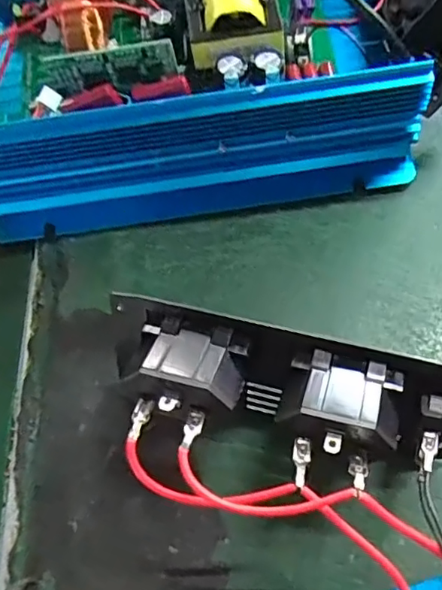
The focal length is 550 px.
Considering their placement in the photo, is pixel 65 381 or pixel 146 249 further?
pixel 146 249

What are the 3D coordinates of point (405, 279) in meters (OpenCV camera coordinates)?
(0.088, -0.007, 0.256)

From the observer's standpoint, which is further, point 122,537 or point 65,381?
point 65,381

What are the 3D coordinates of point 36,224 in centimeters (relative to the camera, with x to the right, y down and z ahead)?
(-9.1, -3.4, 28.7)

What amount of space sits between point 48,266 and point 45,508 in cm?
11.4

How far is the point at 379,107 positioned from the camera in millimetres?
245

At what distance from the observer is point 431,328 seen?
0.245 meters

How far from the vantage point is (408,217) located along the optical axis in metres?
0.271

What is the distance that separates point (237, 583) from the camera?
0.667ft

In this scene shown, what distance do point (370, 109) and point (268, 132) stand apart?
0.046m

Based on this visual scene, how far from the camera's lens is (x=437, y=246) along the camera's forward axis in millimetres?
264

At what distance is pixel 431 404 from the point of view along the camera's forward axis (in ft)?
0.626

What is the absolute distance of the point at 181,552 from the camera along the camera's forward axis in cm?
21.1

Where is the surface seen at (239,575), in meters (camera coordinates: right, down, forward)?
(0.007, 0.109, 0.205)

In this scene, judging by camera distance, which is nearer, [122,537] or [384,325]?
[122,537]

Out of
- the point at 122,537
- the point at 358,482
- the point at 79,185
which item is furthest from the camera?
the point at 79,185

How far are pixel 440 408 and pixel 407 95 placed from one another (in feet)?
0.447

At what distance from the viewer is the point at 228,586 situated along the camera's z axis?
0.204 m

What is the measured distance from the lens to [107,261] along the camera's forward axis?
27.6 centimetres

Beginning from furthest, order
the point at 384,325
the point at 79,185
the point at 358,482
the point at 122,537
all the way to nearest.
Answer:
the point at 79,185 → the point at 384,325 → the point at 122,537 → the point at 358,482

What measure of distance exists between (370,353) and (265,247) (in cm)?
9.8
